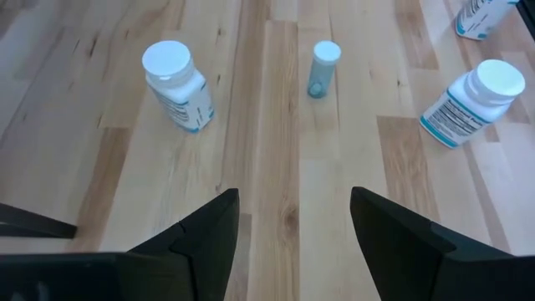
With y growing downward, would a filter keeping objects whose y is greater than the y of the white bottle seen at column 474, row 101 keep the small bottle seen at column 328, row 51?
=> no
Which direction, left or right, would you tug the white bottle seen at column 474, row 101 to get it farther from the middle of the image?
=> right
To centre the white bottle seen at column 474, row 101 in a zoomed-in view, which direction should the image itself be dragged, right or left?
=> left
